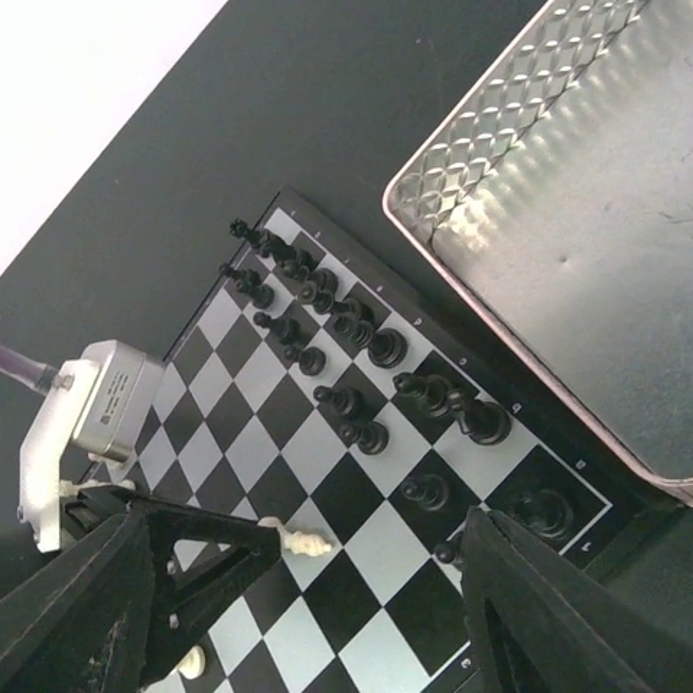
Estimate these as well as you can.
Comparing the board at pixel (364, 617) with the tray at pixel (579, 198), the fingertips are nearer to the board.
